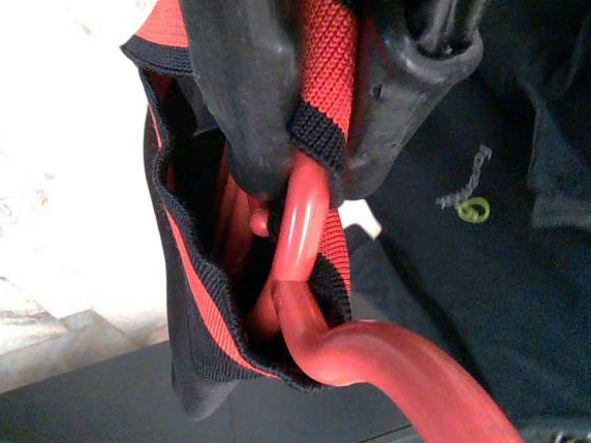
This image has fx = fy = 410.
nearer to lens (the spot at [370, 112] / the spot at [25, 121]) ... spot at [370, 112]
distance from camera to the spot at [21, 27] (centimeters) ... 66.4
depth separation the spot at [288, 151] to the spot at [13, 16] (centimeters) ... 58.7
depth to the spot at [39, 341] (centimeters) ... 113.3
